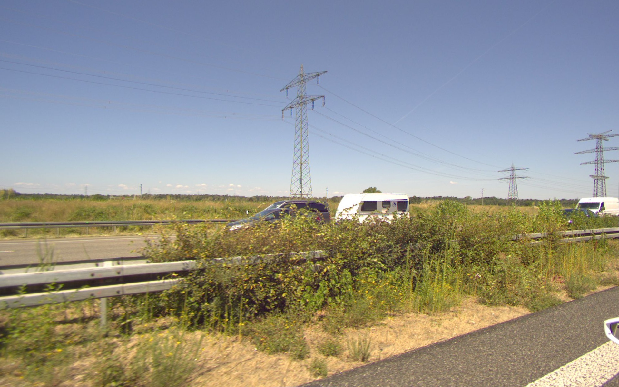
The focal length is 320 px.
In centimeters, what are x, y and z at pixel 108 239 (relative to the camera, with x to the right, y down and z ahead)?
(-929, 191, 1451)

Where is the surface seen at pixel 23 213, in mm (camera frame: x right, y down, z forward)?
(-17674, 1010, 19474)

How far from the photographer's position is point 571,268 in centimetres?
530

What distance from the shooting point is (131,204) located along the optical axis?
73.4 ft

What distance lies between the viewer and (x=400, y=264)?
5197 mm

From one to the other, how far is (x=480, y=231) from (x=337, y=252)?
140 inches

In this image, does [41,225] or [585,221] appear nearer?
[585,221]

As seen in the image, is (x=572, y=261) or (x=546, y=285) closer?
(x=546, y=285)

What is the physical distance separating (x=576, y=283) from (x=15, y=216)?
85.5ft

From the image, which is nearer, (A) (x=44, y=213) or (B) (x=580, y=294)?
(B) (x=580, y=294)

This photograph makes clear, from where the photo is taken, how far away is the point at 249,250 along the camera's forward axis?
12.9ft

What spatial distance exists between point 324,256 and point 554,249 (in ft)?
22.1

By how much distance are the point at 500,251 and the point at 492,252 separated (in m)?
0.46

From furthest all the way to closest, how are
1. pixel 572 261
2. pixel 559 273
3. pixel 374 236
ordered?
pixel 572 261, pixel 559 273, pixel 374 236

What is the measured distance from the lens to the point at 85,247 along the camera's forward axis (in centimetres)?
1105

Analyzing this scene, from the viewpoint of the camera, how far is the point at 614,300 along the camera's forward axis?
4811 mm

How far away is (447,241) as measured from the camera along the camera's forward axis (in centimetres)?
486

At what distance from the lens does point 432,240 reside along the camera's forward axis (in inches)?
221

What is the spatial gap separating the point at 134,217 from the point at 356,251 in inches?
833

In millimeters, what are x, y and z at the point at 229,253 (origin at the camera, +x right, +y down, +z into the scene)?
(-1020, 679, 3903)

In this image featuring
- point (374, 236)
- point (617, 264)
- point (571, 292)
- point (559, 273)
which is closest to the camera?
point (374, 236)

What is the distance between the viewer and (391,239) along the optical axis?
17.0 ft

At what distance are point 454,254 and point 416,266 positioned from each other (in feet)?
2.24
